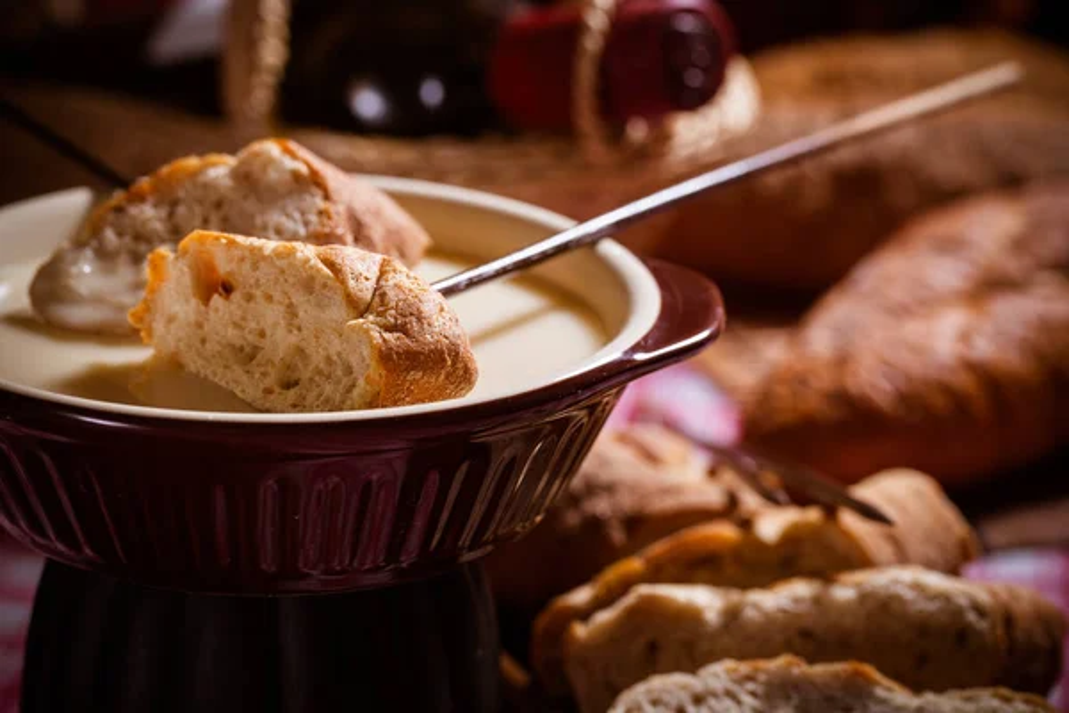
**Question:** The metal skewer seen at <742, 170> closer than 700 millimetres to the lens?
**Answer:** yes

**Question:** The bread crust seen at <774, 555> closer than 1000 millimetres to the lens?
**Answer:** yes

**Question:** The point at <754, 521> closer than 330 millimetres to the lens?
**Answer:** no

